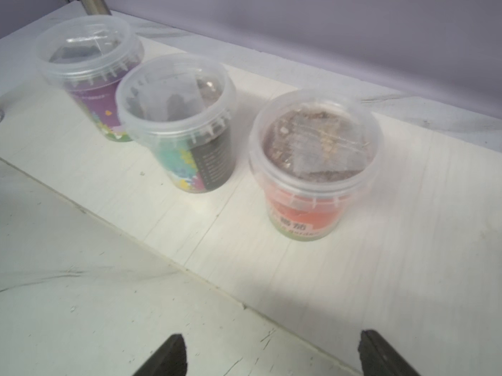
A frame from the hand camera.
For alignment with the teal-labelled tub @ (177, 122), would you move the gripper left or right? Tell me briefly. Left, that's it.
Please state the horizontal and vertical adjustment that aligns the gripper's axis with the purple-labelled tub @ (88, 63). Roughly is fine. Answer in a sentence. It's 5 inches left and 4 inches up in the gripper's frame.
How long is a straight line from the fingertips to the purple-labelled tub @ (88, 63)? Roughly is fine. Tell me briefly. I estimate 8 inches.
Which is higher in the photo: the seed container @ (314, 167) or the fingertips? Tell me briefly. In the photo, the seed container @ (314, 167) appears higher than the fingertips.
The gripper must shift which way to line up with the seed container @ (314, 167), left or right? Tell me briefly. Right, judging by the image.
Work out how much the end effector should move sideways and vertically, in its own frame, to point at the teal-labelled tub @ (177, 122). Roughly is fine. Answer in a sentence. It's 2 inches left and 3 inches up in the gripper's frame.
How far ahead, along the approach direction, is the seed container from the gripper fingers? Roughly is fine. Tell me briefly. Close to 2 inches.
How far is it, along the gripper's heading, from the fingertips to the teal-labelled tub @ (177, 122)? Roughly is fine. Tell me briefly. The teal-labelled tub @ (177, 122) is 3 inches ahead.
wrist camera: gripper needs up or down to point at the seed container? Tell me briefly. That's a move up.
